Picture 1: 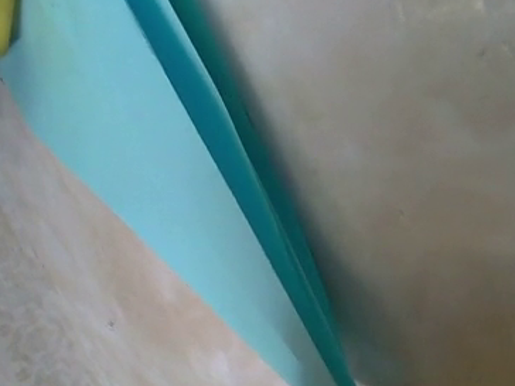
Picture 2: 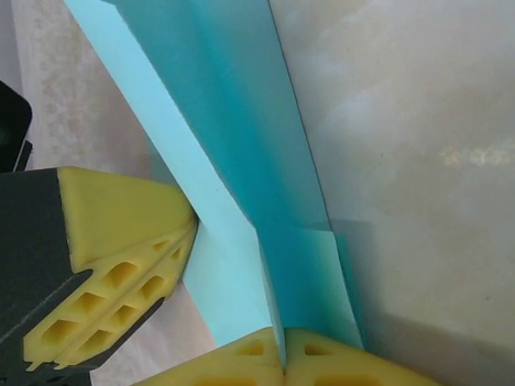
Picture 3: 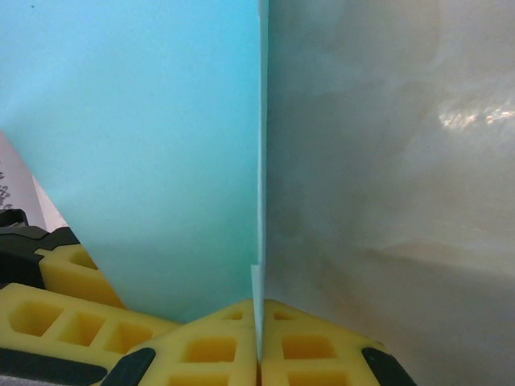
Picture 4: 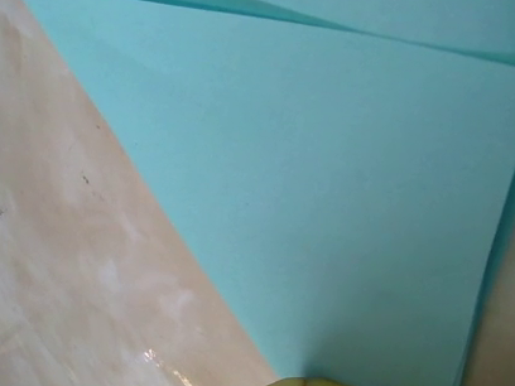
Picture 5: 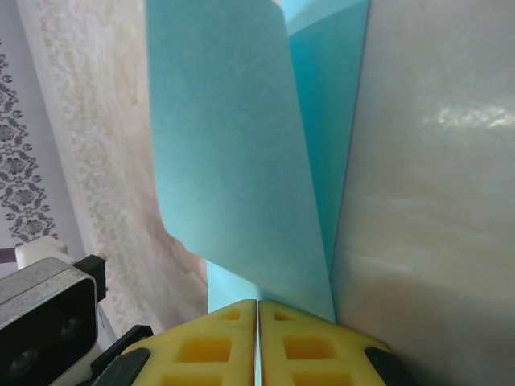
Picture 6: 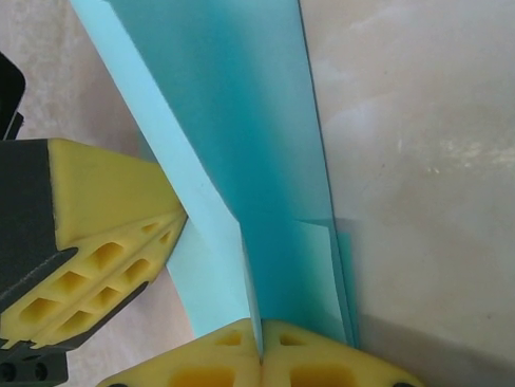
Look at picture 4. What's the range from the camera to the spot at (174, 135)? Maybe 9.5 centimetres.
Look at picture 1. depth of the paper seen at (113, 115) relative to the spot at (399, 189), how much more 4.9 centimetres farther.
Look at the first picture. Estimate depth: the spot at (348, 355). It's roughly 9.3 centimetres from the lens.
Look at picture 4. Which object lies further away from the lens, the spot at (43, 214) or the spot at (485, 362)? The spot at (43, 214) is further.
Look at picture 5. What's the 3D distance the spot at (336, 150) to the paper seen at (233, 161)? It comes to 2.1 centimetres.
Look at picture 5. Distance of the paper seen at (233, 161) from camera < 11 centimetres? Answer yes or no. Yes
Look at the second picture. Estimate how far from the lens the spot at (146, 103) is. Depth: 12.1 centimetres.
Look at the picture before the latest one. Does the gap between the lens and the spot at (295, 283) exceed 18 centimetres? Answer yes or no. No
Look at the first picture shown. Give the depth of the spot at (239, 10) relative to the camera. Maybe 8.1 centimetres.
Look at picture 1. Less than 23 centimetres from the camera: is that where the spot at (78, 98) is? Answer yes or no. Yes
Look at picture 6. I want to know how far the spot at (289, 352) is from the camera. The depth is 7.4 centimetres.
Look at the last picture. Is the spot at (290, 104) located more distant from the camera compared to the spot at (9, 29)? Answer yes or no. No
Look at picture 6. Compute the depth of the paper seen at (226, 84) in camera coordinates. About 9.3 centimetres.
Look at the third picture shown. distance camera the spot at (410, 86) Roughly 6.1 centimetres from the viewpoint.
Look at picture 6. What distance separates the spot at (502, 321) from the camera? Around 5.9 centimetres.
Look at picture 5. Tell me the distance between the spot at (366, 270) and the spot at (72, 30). The distance is about 26.0 centimetres.
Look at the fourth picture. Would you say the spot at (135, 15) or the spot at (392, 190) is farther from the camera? The spot at (135, 15) is the farther one.
